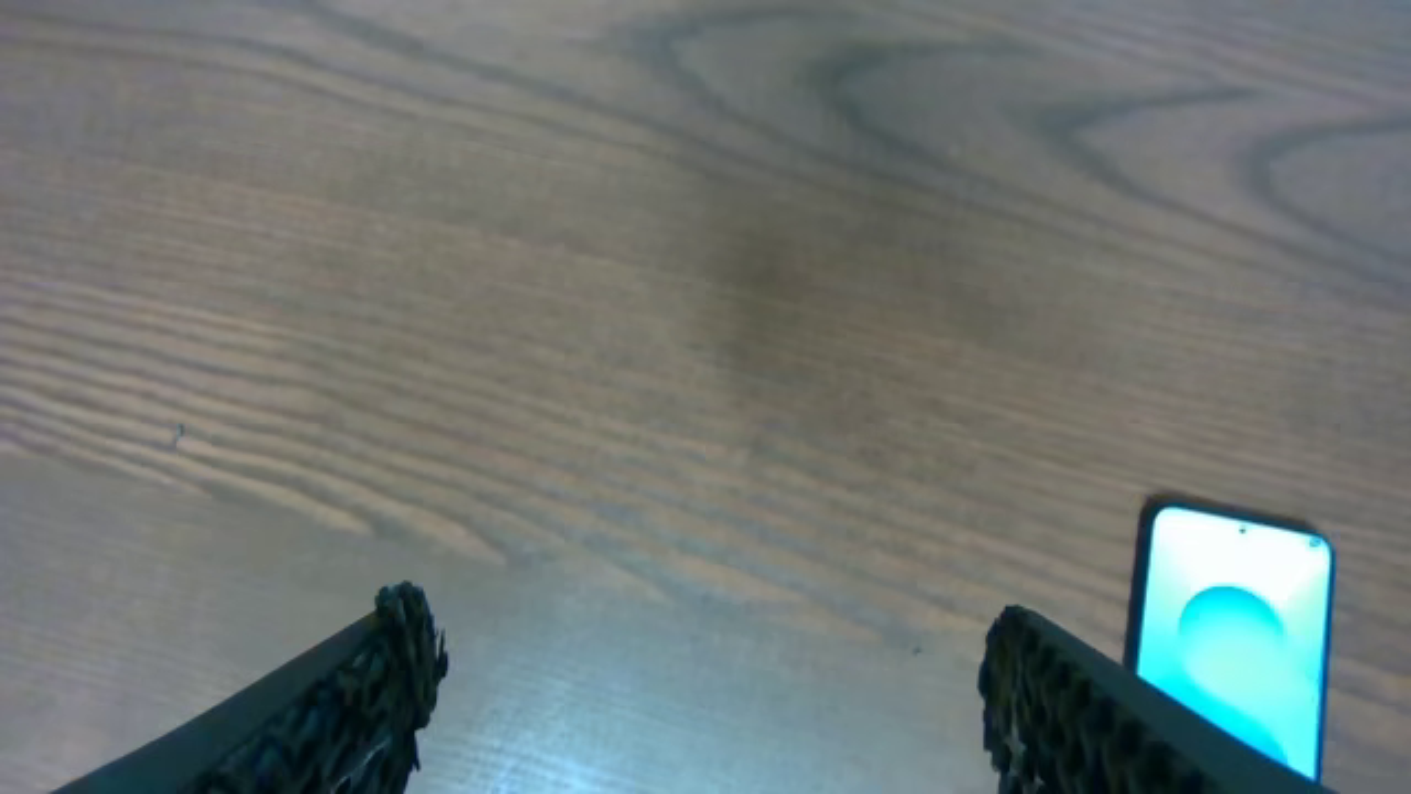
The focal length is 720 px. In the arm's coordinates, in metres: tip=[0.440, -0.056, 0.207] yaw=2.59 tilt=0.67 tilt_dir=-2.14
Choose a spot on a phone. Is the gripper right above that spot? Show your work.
Phone: pixel (1231, 574)
Spot straight below the gripper: (700, 586)
Gap right in the picture ≈ 0.217 m
Gap up in the picture ≈ 0.006 m
Picture right, in the arm's axes = (cos(yaw), sin(yaw)) = (cos(2.59), sin(2.59)) = (-0.852, 0.524)
Picture up, in the arm's axes = (-sin(yaw), cos(yaw)) = (-0.524, -0.852)
Move = gap right * picture right + gap up * picture up = 0.217 * (-0.852, 0.524) + 0.006 * (-0.524, -0.852) = (-0.188, 0.109) m
New position = tip + move = (0.440, -0.056) + (-0.188, 0.109) = (0.252, 0.053) m
Length of the move = sqrt((-0.188)^2 + 0.109^2) = 0.217 m
Lined up (within 0.02 m)? 0.217 >= 0.02, so no
